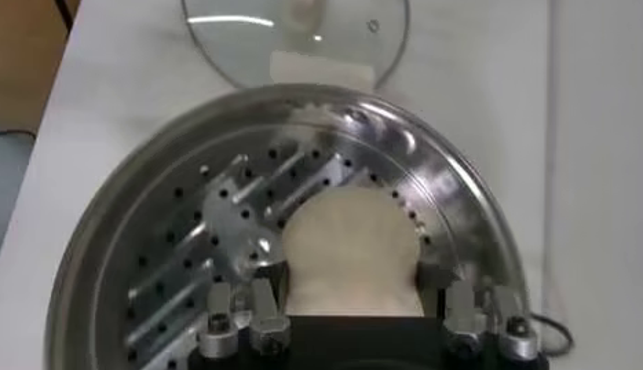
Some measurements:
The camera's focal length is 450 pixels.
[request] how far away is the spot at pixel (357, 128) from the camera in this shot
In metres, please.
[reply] About 0.336 metres.
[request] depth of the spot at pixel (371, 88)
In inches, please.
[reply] About 13.1 inches.
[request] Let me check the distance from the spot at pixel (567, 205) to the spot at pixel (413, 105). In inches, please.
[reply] About 8.9 inches.
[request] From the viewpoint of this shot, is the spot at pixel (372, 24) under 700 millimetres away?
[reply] Yes.
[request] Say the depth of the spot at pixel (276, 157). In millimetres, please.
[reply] About 360 millimetres.
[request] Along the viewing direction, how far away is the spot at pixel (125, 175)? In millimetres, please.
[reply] About 266 millimetres.
